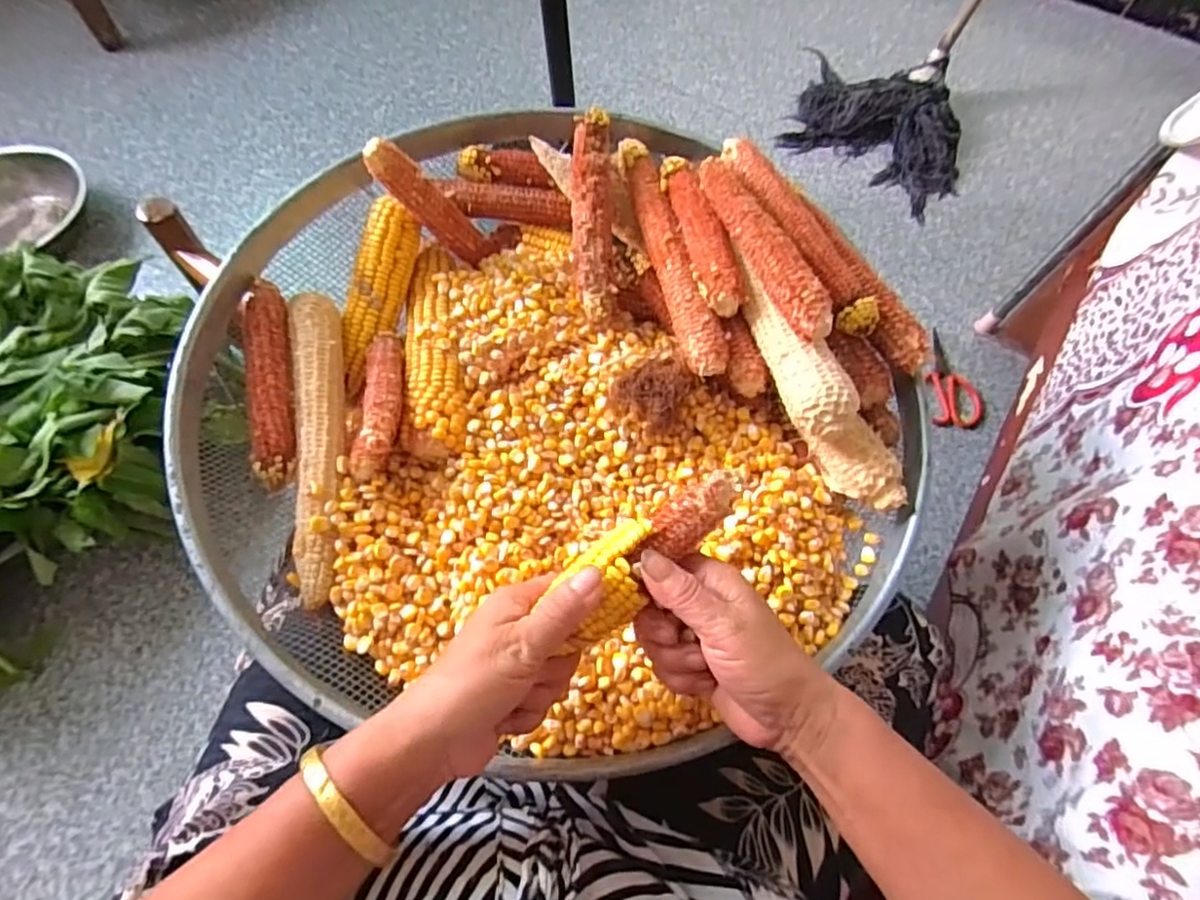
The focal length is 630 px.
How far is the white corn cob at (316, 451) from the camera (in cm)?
44.1
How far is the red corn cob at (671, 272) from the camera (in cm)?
48.6
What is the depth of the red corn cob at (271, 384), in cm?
44.8
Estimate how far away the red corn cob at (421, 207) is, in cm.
49.5
